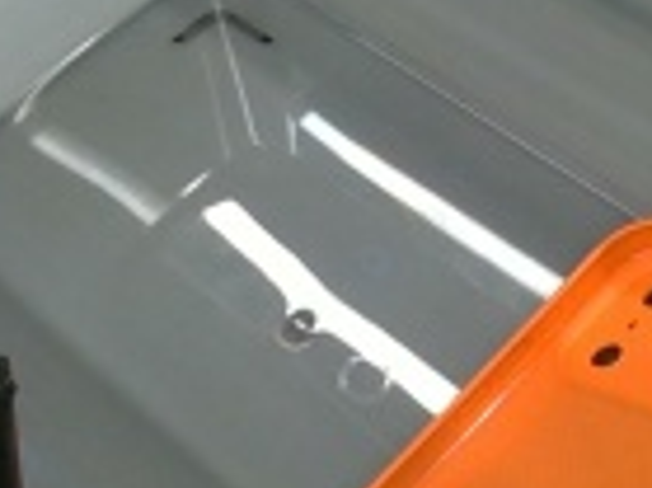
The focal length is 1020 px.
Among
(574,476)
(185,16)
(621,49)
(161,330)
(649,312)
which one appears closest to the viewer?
(574,476)

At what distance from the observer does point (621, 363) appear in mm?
226

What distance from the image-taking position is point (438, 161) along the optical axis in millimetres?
277

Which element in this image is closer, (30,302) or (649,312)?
(649,312)

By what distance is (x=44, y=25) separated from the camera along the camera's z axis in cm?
29.9

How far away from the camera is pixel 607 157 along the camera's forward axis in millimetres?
272

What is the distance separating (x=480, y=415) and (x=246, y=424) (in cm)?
5.5

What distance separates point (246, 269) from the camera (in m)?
0.265

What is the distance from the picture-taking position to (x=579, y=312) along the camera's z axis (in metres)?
0.240

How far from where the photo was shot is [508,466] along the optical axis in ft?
0.722

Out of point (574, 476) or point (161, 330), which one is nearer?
point (574, 476)

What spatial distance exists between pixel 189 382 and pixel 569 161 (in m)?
0.116

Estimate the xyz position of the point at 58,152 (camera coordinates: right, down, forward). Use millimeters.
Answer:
(-73, -25, 291)

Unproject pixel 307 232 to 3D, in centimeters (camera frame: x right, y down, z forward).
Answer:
(-0.4, -0.3, 26.9)

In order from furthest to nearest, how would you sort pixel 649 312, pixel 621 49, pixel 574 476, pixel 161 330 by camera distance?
pixel 621 49, pixel 161 330, pixel 649 312, pixel 574 476

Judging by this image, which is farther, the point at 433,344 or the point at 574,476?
the point at 433,344

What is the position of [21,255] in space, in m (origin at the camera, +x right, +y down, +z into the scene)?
(-0.078, 0.004, 0.274)

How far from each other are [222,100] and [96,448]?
0.347 feet

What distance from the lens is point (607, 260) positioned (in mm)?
241

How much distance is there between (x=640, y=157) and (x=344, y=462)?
0.116m

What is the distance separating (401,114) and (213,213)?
0.193ft

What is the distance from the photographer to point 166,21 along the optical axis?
12.39 inches
